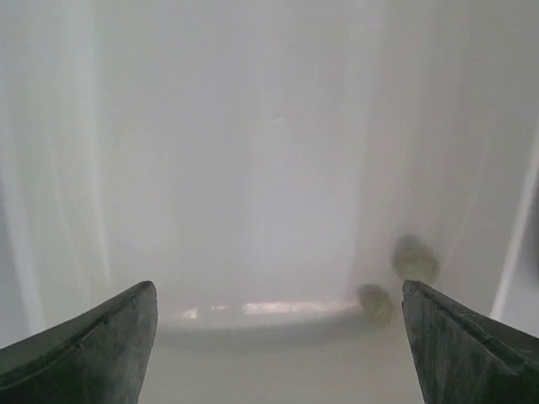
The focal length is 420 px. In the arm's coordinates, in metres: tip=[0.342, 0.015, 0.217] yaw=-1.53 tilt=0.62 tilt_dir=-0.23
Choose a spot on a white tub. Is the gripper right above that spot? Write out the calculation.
White tub: at (233, 144)
Going straight down, the gripper lands at: (236, 194)
Gap right in the image: about -0.001 m
Gap up in the image: about 0.040 m
Image right, in the arm's axes = (cos(yaw), sin(yaw)) = (cos(-1.53), sin(-1.53)) = (0.041, -0.999)
Image up, in the arm's axes = (-sin(yaw), cos(yaw)) = (0.999, 0.041)
Move = gap right * image right + gap up * image up = -0.001 * (0.041, -0.999) + 0.040 * (0.999, 0.041) = (0.040, 0.003) m
Target = tip + move = (0.342, 0.015) + (0.040, 0.003) = (0.382, 0.018) m
Length of the move = sqrt(0.040^2 + 0.003^2) = 0.040 m
Lined up (within 0.02 m)? 0.040 >= 0.02, so no
